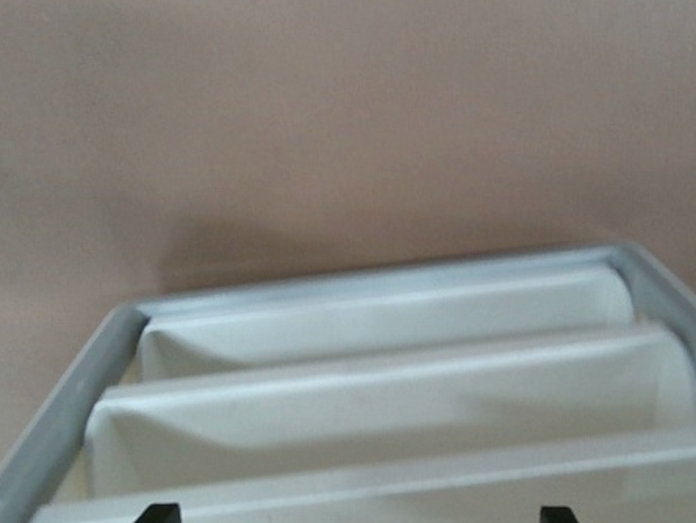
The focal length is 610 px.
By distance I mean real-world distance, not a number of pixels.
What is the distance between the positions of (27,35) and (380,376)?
0.225m

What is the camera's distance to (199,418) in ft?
0.862

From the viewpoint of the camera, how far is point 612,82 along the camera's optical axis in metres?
0.289

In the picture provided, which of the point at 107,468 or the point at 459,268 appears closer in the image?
the point at 107,468

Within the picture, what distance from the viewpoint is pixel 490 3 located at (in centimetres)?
28.0

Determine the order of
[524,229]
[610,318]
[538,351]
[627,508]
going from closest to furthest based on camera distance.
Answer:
[627,508] → [538,351] → [610,318] → [524,229]

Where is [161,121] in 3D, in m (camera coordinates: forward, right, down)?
(0.311, -0.090, -0.068)

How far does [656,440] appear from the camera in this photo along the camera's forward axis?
0.623 feet

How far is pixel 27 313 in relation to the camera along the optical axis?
0.360 m

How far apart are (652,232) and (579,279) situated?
2.12 inches

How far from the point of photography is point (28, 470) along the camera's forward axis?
224mm

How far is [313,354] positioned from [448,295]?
7.9 centimetres

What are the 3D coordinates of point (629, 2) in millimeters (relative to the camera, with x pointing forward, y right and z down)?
(275, 129, -118)

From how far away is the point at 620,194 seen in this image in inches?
12.28

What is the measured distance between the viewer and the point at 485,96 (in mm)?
296

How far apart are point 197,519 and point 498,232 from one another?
209 millimetres

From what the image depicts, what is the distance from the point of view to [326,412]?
0.261m

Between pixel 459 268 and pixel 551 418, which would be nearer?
pixel 551 418

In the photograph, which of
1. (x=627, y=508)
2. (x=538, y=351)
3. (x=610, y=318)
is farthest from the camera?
(x=610, y=318)

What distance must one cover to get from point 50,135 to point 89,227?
0.049 m

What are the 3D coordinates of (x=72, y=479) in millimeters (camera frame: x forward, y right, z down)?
(241, -108, 86)

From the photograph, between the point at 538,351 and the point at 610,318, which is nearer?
the point at 538,351

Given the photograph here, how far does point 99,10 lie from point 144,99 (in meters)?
0.041
